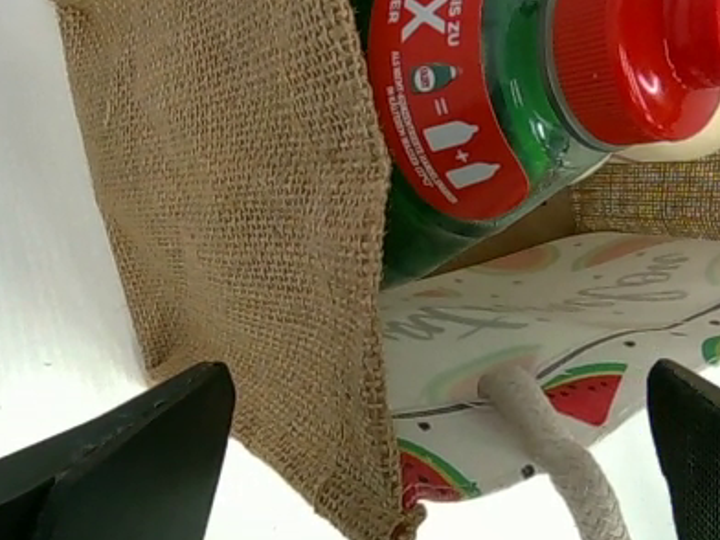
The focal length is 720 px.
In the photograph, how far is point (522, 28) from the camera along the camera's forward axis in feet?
0.346

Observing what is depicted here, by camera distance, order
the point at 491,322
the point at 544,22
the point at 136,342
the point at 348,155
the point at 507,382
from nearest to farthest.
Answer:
1. the point at 544,22
2. the point at 348,155
3. the point at 507,382
4. the point at 491,322
5. the point at 136,342

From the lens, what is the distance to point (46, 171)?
0.783ft

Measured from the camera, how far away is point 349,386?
0.439 ft

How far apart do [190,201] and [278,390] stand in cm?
5.5

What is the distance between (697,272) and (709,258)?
0.017m

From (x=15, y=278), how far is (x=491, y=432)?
0.164 metres

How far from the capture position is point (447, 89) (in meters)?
0.111

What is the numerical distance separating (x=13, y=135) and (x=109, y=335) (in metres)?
0.070

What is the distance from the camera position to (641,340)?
186 mm

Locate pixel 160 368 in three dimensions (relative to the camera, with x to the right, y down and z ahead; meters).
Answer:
(-0.066, 0.033, 0.244)

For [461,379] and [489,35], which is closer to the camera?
[489,35]

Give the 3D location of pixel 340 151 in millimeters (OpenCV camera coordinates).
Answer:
(-3, -20, 125)

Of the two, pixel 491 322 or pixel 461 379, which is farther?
pixel 491 322

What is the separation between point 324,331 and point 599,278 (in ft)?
0.472

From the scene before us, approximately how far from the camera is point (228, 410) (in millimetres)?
152

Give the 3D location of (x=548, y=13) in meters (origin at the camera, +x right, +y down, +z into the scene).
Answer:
(0.027, -0.037, 0.102)

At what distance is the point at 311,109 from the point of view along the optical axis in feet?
0.425

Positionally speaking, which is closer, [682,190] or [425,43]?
[425,43]

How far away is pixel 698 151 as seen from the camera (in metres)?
0.236

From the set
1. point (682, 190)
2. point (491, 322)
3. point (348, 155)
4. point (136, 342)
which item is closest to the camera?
point (348, 155)

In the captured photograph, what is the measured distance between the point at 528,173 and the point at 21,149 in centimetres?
17.9

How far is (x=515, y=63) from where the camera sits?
0.106 m
